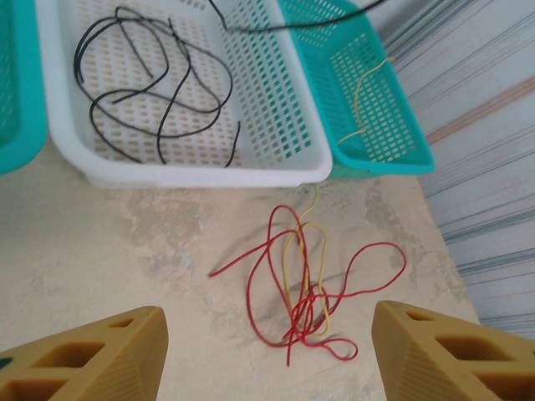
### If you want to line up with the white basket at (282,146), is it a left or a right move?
right

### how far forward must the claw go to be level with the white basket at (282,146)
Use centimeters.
31.1 centimeters

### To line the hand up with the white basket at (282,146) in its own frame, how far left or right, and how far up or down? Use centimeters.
1.9 centimeters right; 4.4 centimeters down

